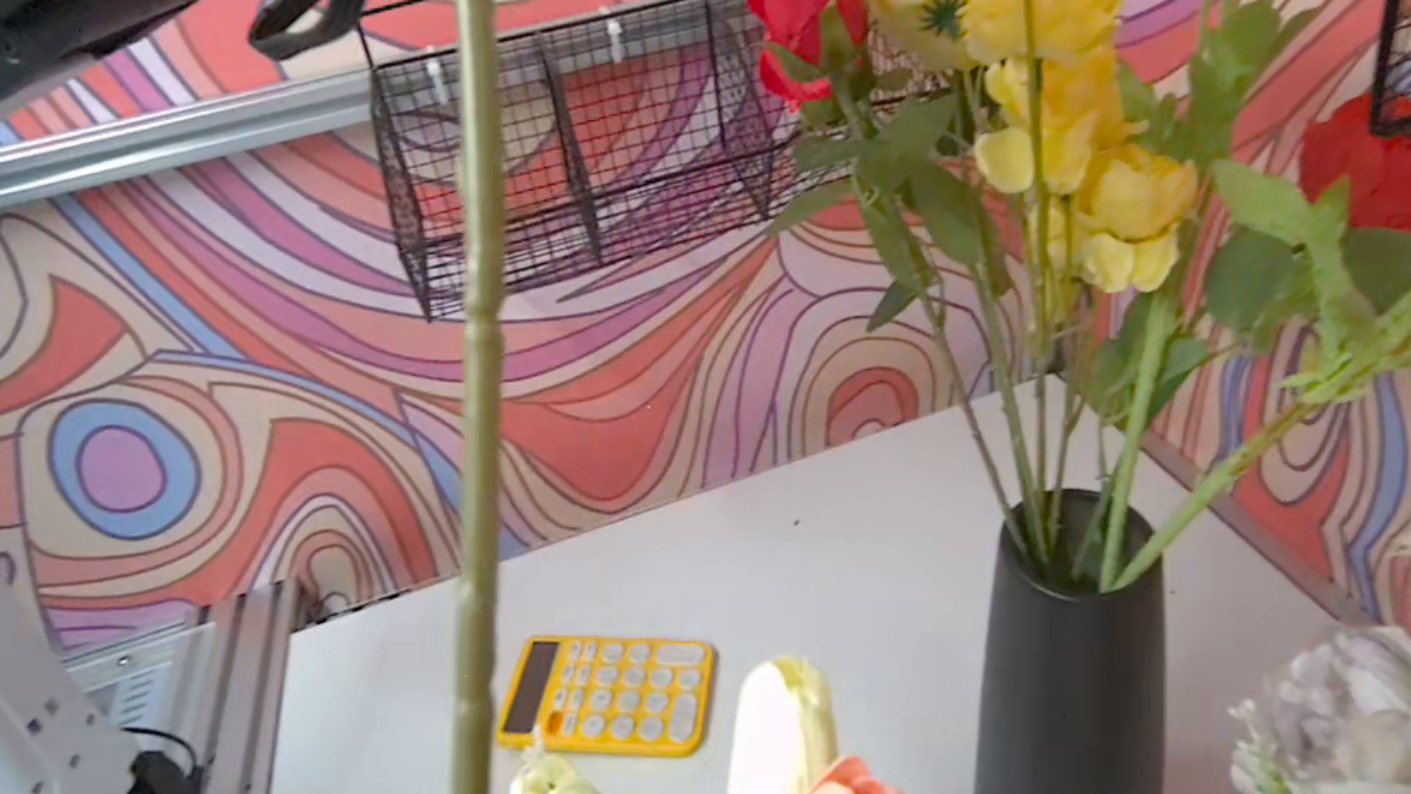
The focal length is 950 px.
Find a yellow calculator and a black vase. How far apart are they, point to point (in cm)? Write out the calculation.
Yellow calculator: pixel (598, 695), depth ≈ 65.6 cm
Black vase: pixel (1078, 649), depth ≈ 42.3 cm
Offset in the image plane ≈ 26.9 cm
Depth offset = 65.6 - 42.3 = 23.3 cm
Straight-line distance = √(offset in the image plane² + depth offset²) = √(26.9² + 23.3²) = 35.6 cm
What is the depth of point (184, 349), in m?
0.710
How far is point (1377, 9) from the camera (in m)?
0.558
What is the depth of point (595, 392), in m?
0.835
